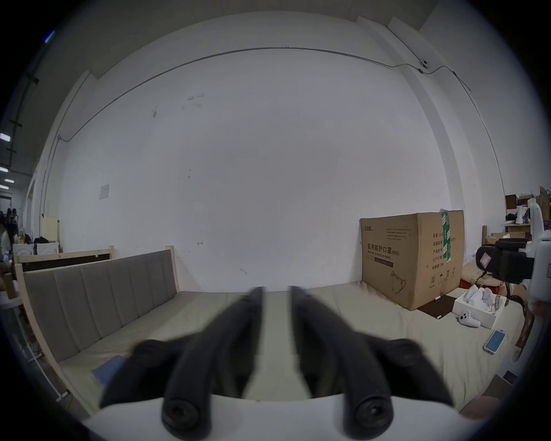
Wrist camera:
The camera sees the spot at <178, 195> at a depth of 118.0 centimeters.
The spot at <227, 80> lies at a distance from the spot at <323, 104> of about 102.4 centimeters.
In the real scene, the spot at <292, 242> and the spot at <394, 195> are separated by 98.5 centimeters, point to point.
